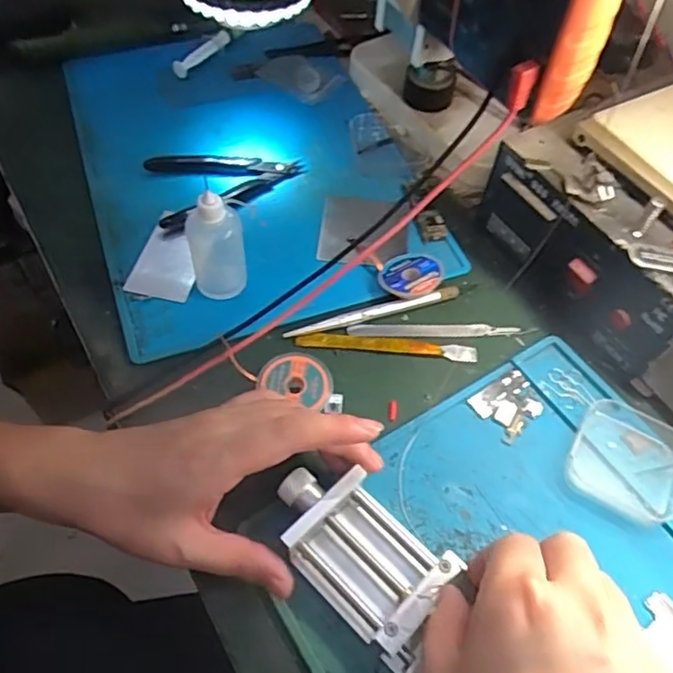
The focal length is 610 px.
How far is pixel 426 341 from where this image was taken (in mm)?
415

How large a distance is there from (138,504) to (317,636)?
112 mm

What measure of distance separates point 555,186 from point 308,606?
0.288 metres

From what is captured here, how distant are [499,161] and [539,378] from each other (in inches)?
5.85

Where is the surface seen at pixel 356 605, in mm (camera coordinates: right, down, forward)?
(10, 135, 306)

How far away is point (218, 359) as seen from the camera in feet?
1.233

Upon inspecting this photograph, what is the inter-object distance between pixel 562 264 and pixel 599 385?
0.275ft

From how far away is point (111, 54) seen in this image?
21.72 inches

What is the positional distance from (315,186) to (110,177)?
16.6 cm

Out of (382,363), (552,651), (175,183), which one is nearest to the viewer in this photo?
(552,651)

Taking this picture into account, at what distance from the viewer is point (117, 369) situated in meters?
0.391

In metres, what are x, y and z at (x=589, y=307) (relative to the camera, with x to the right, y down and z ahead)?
(0.164, -0.019, 0.394)

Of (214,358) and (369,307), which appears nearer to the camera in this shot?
(214,358)

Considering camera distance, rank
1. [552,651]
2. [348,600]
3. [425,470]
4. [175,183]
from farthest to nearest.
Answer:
1. [175,183]
2. [425,470]
3. [348,600]
4. [552,651]

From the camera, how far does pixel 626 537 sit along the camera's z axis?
1.124 ft

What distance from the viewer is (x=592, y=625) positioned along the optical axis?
0.682 ft

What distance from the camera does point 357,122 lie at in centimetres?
50.9

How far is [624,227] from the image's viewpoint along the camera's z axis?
0.365 meters

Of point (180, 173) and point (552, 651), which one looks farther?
point (180, 173)

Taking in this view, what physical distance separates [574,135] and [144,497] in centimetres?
33.6

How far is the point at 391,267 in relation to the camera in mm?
436

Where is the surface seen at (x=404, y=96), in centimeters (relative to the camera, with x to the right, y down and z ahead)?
(5.9, -20.9, 52.9)
